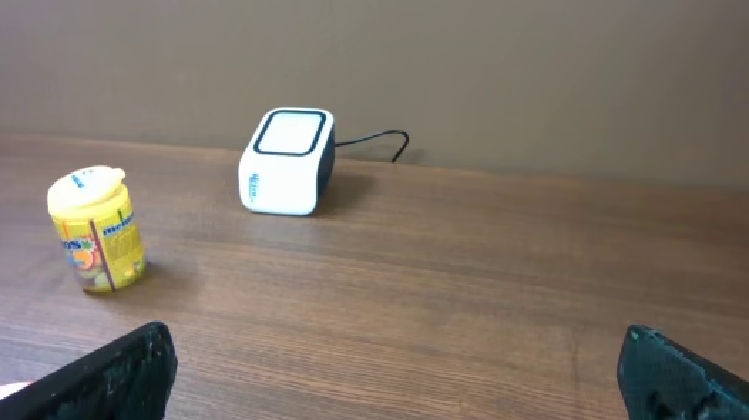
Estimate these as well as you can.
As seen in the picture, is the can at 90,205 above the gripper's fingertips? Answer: yes
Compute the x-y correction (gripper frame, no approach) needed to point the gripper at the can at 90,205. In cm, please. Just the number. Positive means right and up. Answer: (-24.4, -10.1)
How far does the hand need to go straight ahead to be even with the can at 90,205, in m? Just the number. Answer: 0.246
